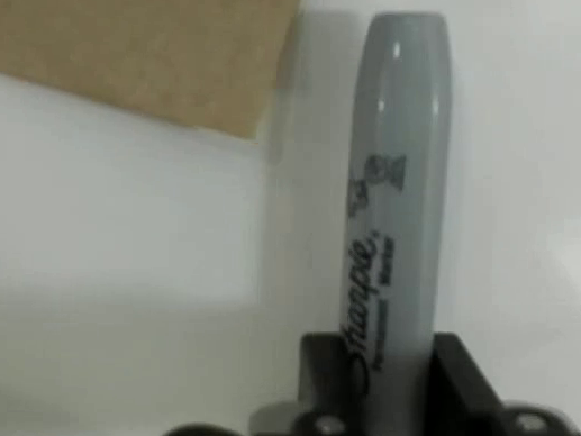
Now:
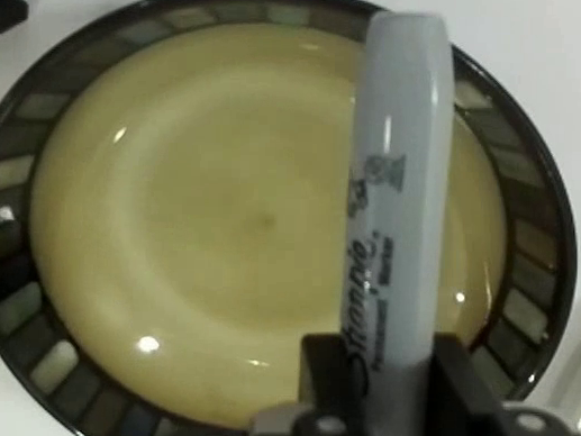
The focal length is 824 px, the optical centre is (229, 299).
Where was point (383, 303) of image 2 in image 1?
moved
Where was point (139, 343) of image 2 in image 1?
out of view
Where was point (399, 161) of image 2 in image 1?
moved
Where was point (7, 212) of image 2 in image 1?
out of view
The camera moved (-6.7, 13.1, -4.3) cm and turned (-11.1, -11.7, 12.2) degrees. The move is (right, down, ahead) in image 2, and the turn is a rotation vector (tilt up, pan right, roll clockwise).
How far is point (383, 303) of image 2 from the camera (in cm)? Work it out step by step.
In image 1: it moved, so can't triangulate
Depth by eye ≈ 15.0 cm
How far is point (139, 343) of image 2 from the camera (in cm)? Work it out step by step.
In image 1: out of view, so can't triangulate
Depth by eye ≈ 33.2 cm
